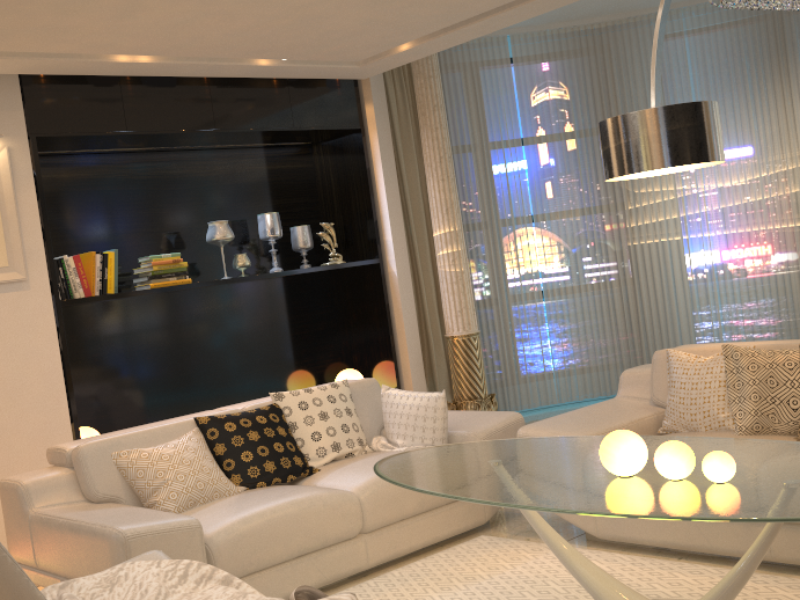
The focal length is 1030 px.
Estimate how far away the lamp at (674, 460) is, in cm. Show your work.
Edge pixels: (653, 460), (695, 460)
Real span ≈ 12.4 cm
Span in pixels = 695 - 653 = 42 px
Depth = focal length × real span / span in pixels = 1030 × 12.4 / 42 = 304.1 cm
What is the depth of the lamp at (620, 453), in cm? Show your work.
Edge pixels: (598, 452), (648, 452)
Real span ≈ 15.4 cm
Span in pixels = 648 - 598 = 50 px
Depth = focal length × real span / span in pixels = 1030 × 15.4 / 50 = 317.2 cm
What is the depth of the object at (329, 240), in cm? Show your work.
Edge pixels: (326, 222), (333, 264)
Real span ≈ 29.6 cm
Span in pixels = √((333 - 326)² + (264 - 222)²) = 43 px
Depth = focal length × real span / span in pixels = 1030 × 29.6 / 43 = 709.0 cm
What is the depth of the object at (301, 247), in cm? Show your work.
Edge pixels: (299, 225), (307, 267)
Real span ≈ 30.2 cm
Span in pixels = √((307 - 299)² + (267 - 225)²) = 43 px
Depth = focal length × real span / span in pixels = 1030 × 30.2 / 43 = 723.4 cm
